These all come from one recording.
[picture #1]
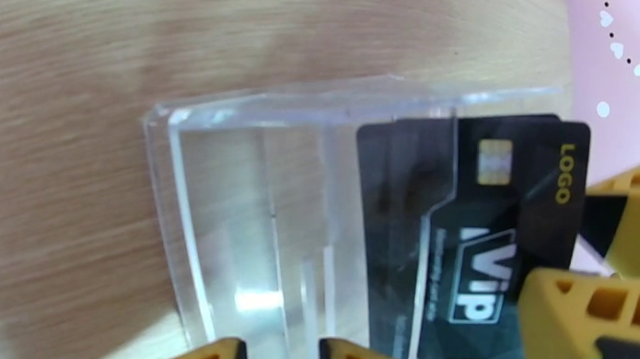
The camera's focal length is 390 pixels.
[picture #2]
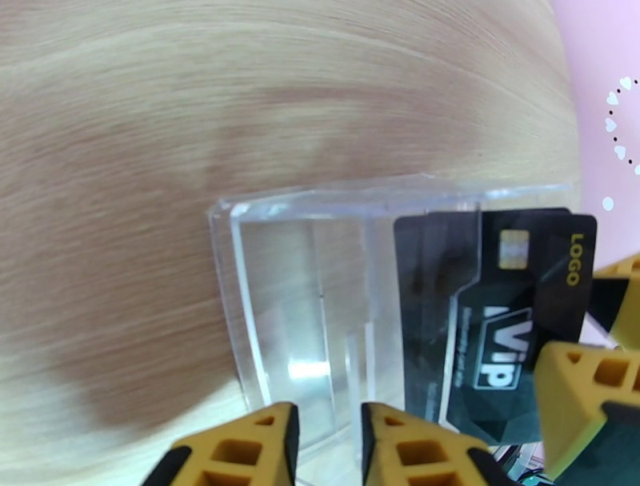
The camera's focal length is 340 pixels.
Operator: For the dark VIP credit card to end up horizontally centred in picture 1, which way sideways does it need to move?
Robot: Left
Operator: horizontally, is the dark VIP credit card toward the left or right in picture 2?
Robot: Right
